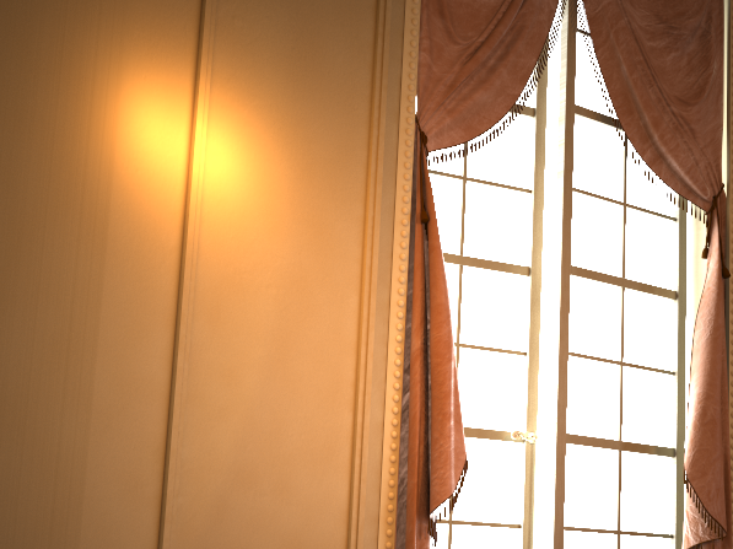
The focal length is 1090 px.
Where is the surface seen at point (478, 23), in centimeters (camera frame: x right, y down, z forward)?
(39, -86, 389)

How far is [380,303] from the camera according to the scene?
11.5 ft

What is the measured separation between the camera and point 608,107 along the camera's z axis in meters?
4.27

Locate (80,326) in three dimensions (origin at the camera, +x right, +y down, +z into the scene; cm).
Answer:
(-72, 13, 276)

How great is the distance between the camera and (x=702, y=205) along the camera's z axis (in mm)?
4145

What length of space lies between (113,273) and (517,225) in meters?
1.74

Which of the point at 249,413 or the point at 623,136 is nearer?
the point at 249,413

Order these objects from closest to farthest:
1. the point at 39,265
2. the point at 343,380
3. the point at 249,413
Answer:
the point at 39,265 → the point at 249,413 → the point at 343,380

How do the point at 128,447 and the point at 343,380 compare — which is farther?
the point at 343,380

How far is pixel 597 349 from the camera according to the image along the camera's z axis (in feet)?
13.1

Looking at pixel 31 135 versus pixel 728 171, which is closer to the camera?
pixel 31 135

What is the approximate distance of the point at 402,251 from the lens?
358 cm

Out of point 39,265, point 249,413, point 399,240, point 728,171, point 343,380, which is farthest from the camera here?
point 728,171

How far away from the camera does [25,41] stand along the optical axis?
274 cm

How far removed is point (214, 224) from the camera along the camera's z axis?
3.14m

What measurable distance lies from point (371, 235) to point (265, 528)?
1.00 meters

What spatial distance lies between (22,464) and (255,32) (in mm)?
1496

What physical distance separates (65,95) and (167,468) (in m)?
0.99

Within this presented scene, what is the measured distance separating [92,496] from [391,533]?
3.35 feet

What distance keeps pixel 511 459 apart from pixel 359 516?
2.65ft

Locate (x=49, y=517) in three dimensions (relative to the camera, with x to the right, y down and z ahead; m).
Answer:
(-0.77, 0.59, 2.60)

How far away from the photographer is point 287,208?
11.0 feet

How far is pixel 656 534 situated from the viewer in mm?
3983
